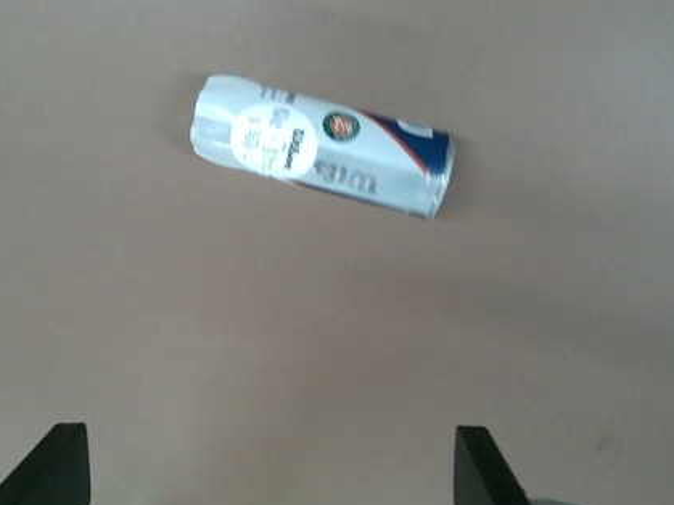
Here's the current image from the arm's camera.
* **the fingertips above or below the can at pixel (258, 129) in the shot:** below
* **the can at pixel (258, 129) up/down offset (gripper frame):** up: 10.7cm
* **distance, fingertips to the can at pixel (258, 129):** 33.6cm
